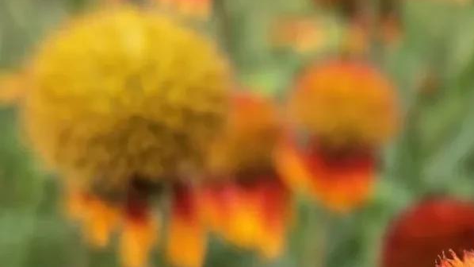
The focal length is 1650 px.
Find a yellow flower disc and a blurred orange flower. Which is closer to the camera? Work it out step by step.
Yellow flower disc: pixel (124, 99), depth ≈ 19.1 cm
Blurred orange flower: pixel (247, 177), depth ≈ 25.3 cm
Compare the depths: 19.1 < 25.3
Answer: yellow flower disc
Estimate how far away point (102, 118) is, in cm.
18.9
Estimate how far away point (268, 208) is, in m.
0.25
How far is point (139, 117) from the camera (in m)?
0.19
